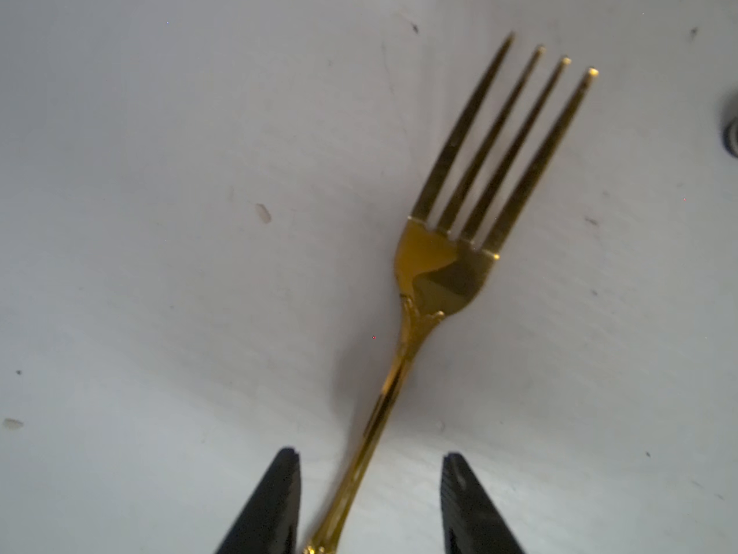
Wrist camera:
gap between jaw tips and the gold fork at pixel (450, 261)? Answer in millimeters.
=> 53 mm
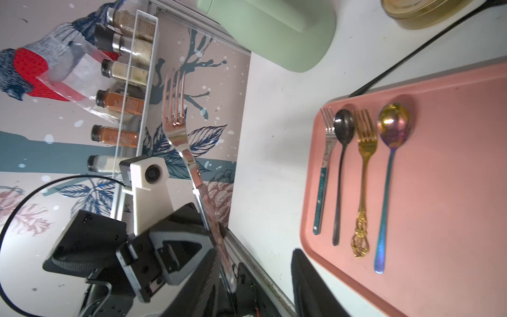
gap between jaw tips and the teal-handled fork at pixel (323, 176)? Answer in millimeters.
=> 255 mm
